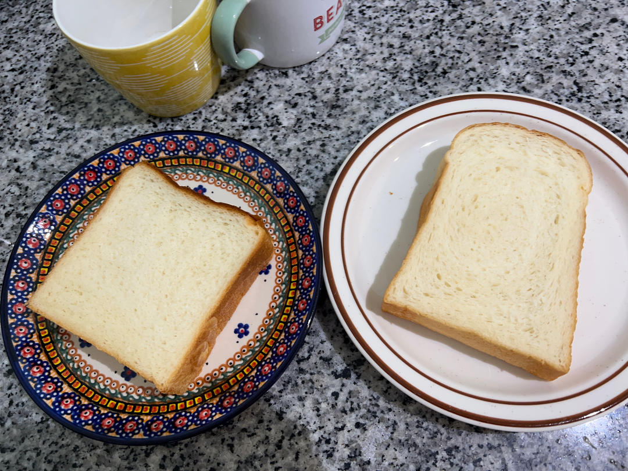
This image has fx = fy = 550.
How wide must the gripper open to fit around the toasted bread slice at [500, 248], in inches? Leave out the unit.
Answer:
5.1
